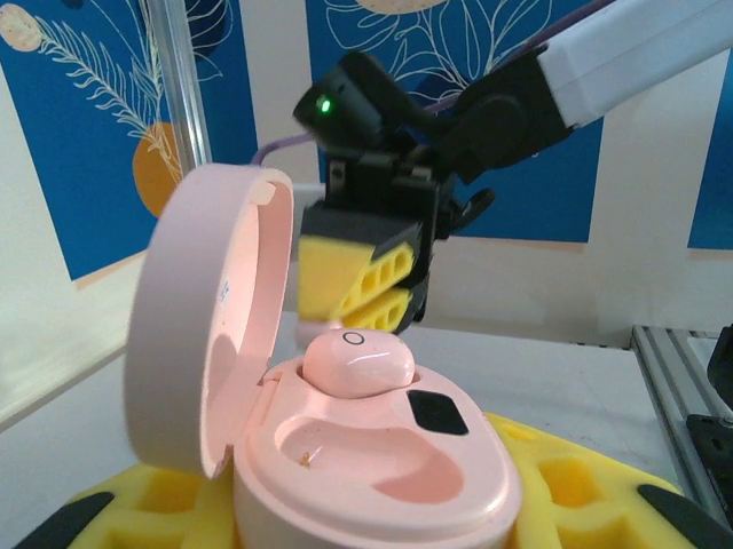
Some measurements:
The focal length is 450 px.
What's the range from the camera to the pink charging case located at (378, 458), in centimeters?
6.6 centimeters.
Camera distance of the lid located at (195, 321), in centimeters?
5.0 centimeters.
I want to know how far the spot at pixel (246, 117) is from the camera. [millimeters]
755 millimeters.
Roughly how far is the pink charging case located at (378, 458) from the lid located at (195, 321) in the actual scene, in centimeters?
3.4 centimeters.
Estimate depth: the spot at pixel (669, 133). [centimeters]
56.7 centimeters.
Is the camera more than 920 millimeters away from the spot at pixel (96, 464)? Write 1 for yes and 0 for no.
0
